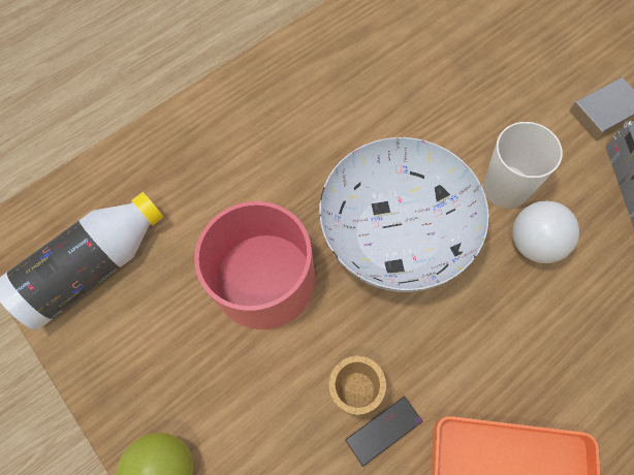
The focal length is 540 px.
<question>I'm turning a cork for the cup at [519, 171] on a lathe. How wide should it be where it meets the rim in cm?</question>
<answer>5.4 centimeters.</answer>
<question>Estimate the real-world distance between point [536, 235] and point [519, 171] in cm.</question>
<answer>9.9 centimeters.</answer>
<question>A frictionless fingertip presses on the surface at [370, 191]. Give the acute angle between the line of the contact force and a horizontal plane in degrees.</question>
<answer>48°.</answer>
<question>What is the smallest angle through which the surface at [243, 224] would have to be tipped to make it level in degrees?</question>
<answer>90°.</answer>
